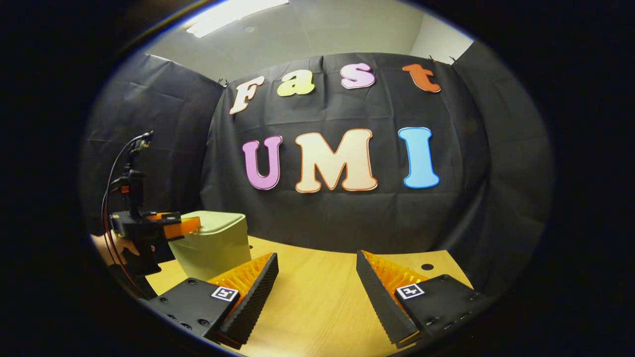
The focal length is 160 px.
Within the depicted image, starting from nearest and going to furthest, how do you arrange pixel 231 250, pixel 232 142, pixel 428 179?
pixel 231 250, pixel 428 179, pixel 232 142

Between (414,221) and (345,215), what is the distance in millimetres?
325

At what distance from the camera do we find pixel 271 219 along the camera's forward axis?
0.82 meters

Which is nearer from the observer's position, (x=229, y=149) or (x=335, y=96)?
(x=335, y=96)

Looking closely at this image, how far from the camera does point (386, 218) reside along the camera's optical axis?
641 mm

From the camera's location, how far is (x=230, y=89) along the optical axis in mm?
956

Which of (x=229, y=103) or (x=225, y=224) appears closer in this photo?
(x=225, y=224)

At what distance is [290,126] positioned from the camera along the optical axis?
78.1 centimetres

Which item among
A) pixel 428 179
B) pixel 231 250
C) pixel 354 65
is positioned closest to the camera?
pixel 231 250

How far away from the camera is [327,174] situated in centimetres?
72.6

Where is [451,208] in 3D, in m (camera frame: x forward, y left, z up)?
(0.535, -0.623, -0.134)

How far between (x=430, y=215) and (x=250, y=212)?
95.5cm

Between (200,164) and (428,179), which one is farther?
(200,164)

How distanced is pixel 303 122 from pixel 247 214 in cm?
68.5

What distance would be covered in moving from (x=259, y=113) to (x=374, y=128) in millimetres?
686

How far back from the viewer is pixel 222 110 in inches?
37.28

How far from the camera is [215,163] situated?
0.95 meters

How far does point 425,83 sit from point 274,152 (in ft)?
3.26

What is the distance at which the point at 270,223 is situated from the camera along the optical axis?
2.716ft

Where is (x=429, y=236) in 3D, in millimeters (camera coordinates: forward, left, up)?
(572, -525, -290)

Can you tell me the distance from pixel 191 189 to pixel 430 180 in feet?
4.62

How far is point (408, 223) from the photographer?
608 mm

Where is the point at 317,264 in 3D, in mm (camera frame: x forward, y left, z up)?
(590, 2, -393)
